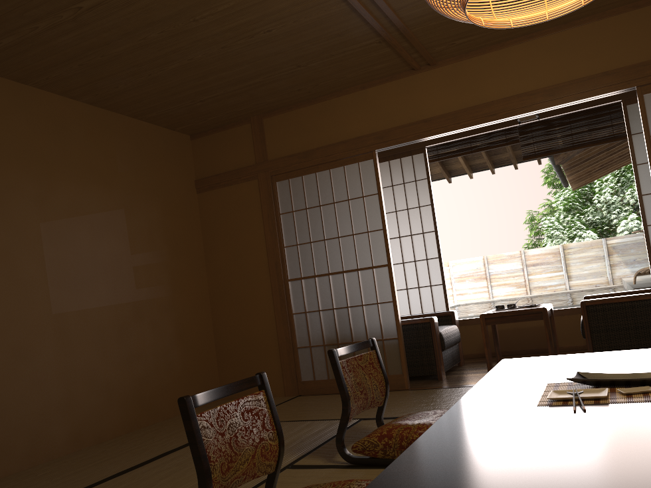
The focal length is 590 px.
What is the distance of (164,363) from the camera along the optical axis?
4785 mm

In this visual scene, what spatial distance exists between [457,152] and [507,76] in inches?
75.6

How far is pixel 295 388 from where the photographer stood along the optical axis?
5.05 m

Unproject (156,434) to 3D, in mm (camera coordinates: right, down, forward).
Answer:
(-1196, 1349, 4123)

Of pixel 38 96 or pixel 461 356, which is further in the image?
pixel 461 356

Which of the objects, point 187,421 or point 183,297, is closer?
point 187,421

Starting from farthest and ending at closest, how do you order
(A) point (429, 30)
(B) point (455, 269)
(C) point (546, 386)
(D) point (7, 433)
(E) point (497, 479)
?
(B) point (455, 269)
(A) point (429, 30)
(D) point (7, 433)
(C) point (546, 386)
(E) point (497, 479)

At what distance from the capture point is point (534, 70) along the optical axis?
4304 mm

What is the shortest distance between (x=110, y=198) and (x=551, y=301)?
663 centimetres

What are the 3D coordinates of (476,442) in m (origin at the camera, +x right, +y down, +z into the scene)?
(0.40, 0.53, 1.55)

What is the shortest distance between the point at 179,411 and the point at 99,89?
2604 millimetres

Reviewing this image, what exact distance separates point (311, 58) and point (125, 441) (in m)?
2.99

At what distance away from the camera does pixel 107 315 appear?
14.2 ft

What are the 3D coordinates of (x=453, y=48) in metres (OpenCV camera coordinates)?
(0.94, -1.44, 4.39)

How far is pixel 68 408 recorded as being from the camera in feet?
12.7

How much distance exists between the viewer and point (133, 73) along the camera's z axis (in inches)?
160

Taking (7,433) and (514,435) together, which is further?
(7,433)

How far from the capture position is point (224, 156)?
214 inches

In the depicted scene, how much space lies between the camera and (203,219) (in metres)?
5.52

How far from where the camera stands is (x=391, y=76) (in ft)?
15.6

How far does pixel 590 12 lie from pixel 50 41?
3511 millimetres

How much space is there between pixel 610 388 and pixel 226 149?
415 centimetres

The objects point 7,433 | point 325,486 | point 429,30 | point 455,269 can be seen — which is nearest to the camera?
point 325,486
